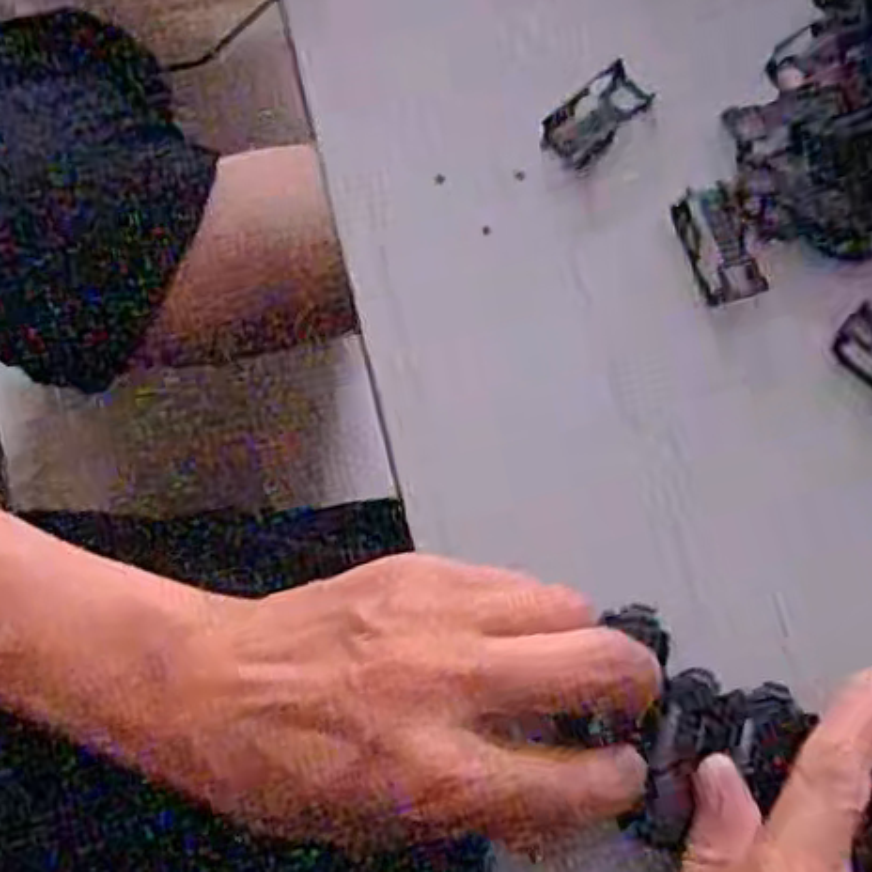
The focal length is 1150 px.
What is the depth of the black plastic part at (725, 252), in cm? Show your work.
Endpoints: (692, 188), (739, 300)
True size ≈ 4.0 cm
Size in pixels = √((739 − 692)² + (300 − 188)²) = 121 px
Distance from the camera = focal length × true size ÷ size in pixels = 1150 × 4.0 ÷ 121 = 38.0 cm
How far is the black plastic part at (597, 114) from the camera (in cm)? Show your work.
Endpoints: (551, 153), (634, 79)
True size ≈ 3.7 cm
Size in pixels = √((634 − 551)² + (153 − 79)²) = 111 px
Distance from the camera = focal length × true size ÷ size in pixels = 1150 × 3.7 ÷ 111 = 38.3 cm
